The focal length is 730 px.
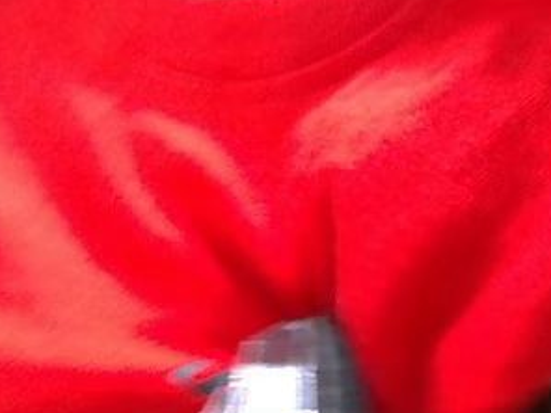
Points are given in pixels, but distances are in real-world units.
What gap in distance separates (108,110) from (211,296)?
4.4 cm

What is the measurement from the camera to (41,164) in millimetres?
127

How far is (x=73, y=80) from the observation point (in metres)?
0.137

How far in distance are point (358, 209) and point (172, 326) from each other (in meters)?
0.036

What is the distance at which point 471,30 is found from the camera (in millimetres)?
87

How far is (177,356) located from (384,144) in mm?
41

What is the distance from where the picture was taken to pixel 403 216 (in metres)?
0.075

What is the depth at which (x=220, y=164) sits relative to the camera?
0.107 meters

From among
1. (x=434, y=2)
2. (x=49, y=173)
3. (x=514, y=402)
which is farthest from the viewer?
(x=49, y=173)

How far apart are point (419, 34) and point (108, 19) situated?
68 millimetres

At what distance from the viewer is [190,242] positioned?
4.18 inches

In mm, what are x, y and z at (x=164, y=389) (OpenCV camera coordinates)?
(-15, 24, 95)

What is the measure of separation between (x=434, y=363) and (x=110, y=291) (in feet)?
0.182

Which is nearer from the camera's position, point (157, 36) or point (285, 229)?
point (285, 229)

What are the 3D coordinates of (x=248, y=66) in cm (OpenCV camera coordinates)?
(-0.4, -2.1, 11.2)

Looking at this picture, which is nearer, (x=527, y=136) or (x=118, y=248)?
(x=527, y=136)

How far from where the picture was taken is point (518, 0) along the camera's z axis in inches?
3.28

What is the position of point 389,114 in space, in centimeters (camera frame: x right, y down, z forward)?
(1.3, -1.1, 8.4)

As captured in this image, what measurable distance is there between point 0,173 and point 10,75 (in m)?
0.027

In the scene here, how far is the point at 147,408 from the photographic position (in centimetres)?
9.6

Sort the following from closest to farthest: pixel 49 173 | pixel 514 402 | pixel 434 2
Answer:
pixel 514 402, pixel 434 2, pixel 49 173

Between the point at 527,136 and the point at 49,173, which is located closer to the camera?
the point at 527,136

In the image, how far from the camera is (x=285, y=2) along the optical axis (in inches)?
4.25
